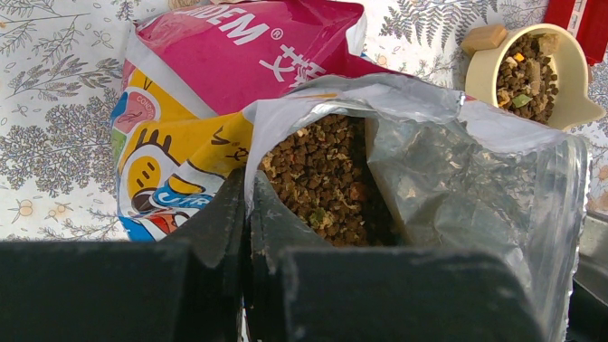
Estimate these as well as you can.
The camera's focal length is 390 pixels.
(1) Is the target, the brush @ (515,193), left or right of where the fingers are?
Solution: This photo doesn't show any brush.
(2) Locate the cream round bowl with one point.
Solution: (480,78)
